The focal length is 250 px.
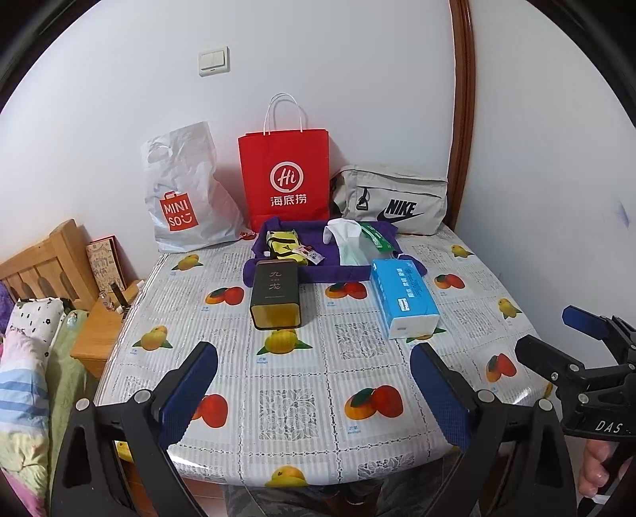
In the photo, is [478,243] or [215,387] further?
[478,243]

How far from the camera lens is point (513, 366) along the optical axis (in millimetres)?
315

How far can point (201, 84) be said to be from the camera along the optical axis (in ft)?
1.562

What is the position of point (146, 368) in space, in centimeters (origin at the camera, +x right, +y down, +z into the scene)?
(-28.8, 15.9, 32.5)

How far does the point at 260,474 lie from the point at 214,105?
819mm

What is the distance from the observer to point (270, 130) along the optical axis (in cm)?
61.0

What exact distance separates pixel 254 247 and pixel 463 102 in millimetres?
846

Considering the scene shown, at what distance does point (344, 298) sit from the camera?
1.555 feet

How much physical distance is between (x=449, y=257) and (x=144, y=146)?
81.6cm

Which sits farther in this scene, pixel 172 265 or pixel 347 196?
pixel 347 196

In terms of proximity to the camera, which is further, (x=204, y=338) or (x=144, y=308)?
(x=144, y=308)

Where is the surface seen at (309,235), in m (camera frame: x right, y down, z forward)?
(-0.012, -0.109, 0.650)

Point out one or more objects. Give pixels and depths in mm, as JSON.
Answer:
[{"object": "dark tin", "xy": [274, 294], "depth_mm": 390}, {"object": "grey bag", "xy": [392, 198], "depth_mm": 625}, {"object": "red paper bag", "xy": [284, 175], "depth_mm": 589}, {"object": "white sock", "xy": [348, 242], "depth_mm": 538}, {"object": "table", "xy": [357, 421], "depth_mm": 282}, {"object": "purple cloth", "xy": [318, 273], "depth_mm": 494}]

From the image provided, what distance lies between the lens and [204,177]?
0.486 meters

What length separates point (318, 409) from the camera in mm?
299

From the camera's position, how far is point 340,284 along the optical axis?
1.652ft

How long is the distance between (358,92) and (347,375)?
73.8cm

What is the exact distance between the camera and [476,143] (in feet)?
2.027
